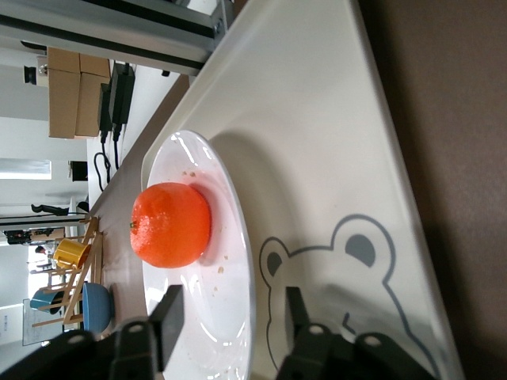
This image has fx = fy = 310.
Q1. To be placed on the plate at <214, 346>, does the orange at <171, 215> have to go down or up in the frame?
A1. down

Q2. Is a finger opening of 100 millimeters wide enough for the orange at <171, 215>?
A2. yes

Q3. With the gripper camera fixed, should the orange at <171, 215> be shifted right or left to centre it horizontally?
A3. right

